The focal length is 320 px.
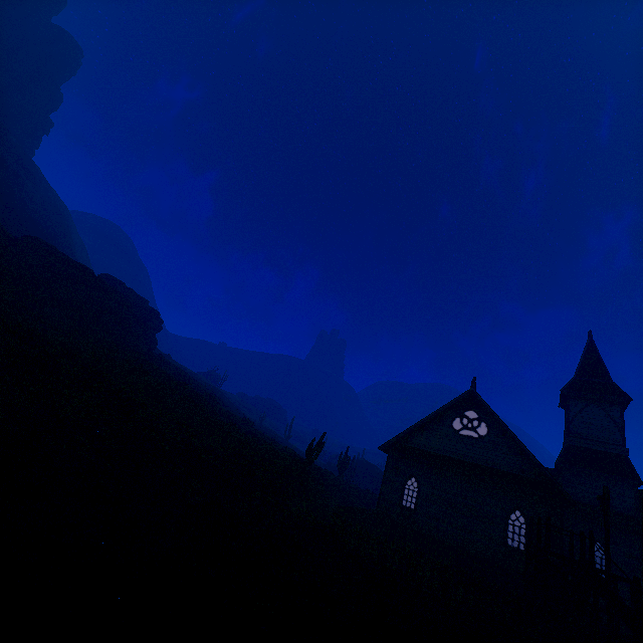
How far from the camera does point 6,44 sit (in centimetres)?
5075

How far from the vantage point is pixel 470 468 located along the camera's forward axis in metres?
20.0

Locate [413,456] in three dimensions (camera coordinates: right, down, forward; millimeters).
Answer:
(6233, 9161, 21797)

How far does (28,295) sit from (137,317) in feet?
50.8

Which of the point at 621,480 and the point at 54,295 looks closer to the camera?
the point at 621,480

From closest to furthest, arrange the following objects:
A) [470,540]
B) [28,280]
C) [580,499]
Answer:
[470,540] → [580,499] → [28,280]

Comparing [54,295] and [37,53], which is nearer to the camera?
[54,295]

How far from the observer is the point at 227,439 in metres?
18.6

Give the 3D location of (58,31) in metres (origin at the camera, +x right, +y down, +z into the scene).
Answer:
(-46.27, -51.05, 56.62)

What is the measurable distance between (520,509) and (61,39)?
9200 centimetres

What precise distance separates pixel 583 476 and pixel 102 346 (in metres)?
35.4

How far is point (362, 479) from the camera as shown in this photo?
48.7m

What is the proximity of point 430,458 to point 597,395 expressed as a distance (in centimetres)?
1385

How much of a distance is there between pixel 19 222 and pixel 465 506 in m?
55.5

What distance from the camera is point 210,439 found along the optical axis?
1738cm

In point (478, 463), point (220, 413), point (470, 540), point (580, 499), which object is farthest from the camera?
point (220, 413)

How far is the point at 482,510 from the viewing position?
18.8m

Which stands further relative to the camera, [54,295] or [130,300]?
[130,300]

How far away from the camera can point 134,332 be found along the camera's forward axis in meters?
34.7

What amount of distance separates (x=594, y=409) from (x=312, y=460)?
21.1m

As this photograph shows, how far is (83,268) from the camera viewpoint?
31719 mm

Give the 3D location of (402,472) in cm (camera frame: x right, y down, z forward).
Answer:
(553, 1035, 2200)

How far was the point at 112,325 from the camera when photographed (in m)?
29.2
